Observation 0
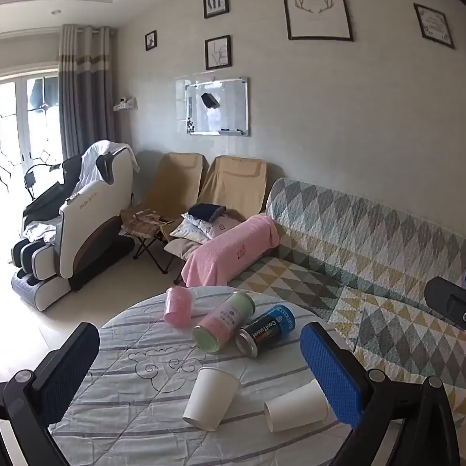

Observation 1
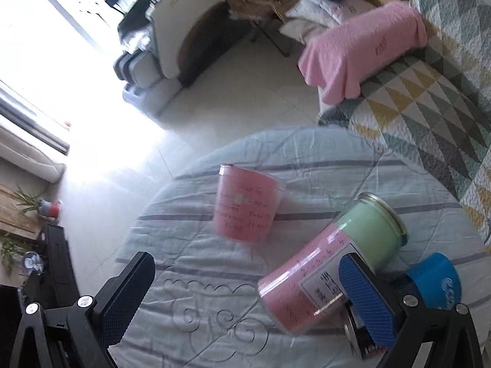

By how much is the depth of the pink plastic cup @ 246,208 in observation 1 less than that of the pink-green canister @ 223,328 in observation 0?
21.8 centimetres

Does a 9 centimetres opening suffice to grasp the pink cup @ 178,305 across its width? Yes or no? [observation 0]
Yes

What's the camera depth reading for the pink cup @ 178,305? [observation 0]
48.3 centimetres

